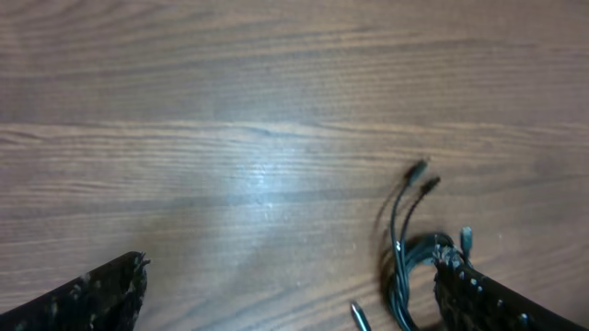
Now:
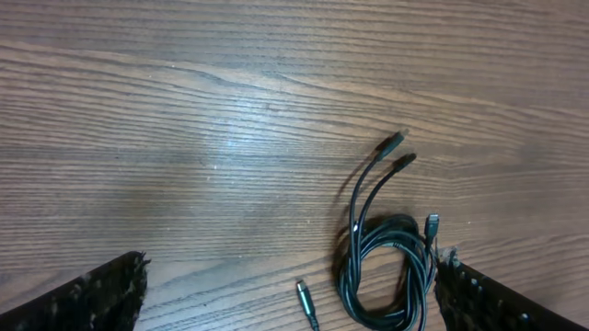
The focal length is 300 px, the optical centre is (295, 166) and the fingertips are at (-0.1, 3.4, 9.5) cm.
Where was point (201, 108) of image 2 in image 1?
[255, 157]
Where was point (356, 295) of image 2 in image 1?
[408, 312]
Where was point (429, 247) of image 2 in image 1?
[467, 262]
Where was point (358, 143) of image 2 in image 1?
[388, 173]
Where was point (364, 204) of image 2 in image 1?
[402, 227]
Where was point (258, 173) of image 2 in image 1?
[306, 207]
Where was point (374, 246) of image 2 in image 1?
[416, 265]
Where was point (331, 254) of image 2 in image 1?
[378, 276]
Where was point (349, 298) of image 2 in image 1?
[402, 314]
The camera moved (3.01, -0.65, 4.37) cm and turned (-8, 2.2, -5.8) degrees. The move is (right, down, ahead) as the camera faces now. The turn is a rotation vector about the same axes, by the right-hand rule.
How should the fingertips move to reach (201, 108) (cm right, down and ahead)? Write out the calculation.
Same point in image 1: (255, 157)
Lens distortion: small
With the camera's turn undone = (255, 157) rotated by (8, -2.2, 5.8) degrees = (246, 110)
Disparity in x = 246 - 201 = 45 px
Pixels from centre = 246 - 295 = -49 px
Depth = (focal length * move right - pixels from centre * move ahead) / disparity = (300 * 3.01 - (-49) * 4.37) / 45 = (903 - (-214.13)) / 45 = 1117.13 / 45 = 24.8 cm
Right of the camera = (x - centre x) * depth / focal length = (201 - 295) * 24.8 / 300 = -7.8 cm
Down from the camera = (y - centre y) * depth / focal length = (108 - 166) * 24.8 / 300 = -4.8 cm
From the fingertips = (right, down, depth) - fingertips = (-7.8, -4.8, 24.8) - (-0.1, 3.4, 9.5) = (-7.7, -8.2, 15.3) cm
Would the fingertips close on that exact spot? no
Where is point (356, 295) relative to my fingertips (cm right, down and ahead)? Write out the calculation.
Same point in image 1: (408, 312)
Lens distortion: small
With the camera's turn undone = (408, 312) rotated by (8, -2.2, 5.8) degrees = (377, 271)
Disparity in y = 271 - 295 = -24 px
Pixels from centre = 271 - 166 = 105 px
Depth = (focal length * move down - pixels from centre * move ahead) / disparity = (300 * (-0.65) - 105 * 4.37) / (-24) = (-195 - 458.85) / (-24) = -653.85 / (-24) = 27.2 cm
Right of the camera = (x - centre x) * depth / focal length = (356 - 295) * 27.2 / 300 = 5.5 cm
Down from the camera = (y - centre y) * depth / focal length = (295 - 166) * 27.2 / 300 = 11.7 cm
From the fingertips = (right, down, depth) - fingertips = (5.5, 11.7, 27.2) - (-0.1, 3.4, 9.5) = (5.6, 8.3, 17.7) cm
Would the fingertips close on that exact spot? no
